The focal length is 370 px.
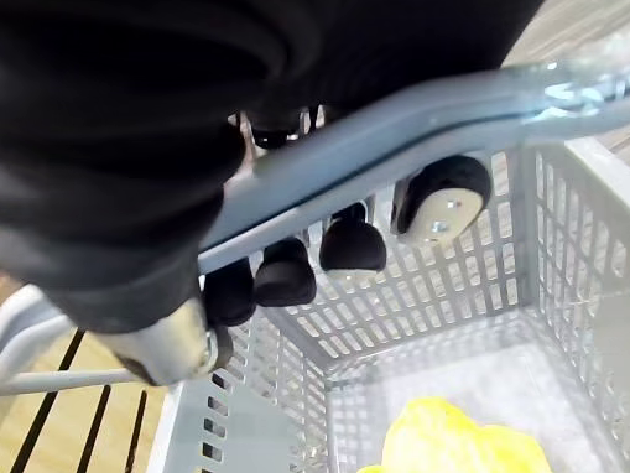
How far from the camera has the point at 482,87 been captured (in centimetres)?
7.3

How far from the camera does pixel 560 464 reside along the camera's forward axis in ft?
0.861

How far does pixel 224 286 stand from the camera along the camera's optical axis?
0.357 feet

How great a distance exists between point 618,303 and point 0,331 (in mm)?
249

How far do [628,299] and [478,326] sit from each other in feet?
0.565

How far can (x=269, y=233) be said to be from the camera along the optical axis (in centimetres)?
8.4

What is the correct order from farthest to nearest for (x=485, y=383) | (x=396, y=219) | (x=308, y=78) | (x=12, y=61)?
(x=485, y=383) → (x=396, y=219) → (x=308, y=78) → (x=12, y=61)

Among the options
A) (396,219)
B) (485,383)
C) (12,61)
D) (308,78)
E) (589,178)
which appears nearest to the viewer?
(12,61)

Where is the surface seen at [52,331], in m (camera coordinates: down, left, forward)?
(0.024, 0.067, 0.088)

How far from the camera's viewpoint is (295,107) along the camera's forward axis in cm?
7.8

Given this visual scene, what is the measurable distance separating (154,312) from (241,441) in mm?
217

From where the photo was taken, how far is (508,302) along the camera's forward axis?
1.095ft

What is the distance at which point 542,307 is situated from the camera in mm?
319

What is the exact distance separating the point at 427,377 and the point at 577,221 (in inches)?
7.47

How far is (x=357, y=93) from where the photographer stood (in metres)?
0.076

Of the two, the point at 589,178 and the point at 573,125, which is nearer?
the point at 573,125

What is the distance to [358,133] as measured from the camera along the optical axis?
74mm

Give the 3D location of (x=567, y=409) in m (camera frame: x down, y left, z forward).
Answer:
(0.126, -0.183, 0.280)

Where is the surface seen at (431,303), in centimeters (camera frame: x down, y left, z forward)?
(6.1, -10.3, 34.1)

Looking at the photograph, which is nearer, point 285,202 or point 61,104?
point 61,104

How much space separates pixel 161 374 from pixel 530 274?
30.3 centimetres

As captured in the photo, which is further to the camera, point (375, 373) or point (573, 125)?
point (375, 373)

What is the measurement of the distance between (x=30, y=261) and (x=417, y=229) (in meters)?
0.080
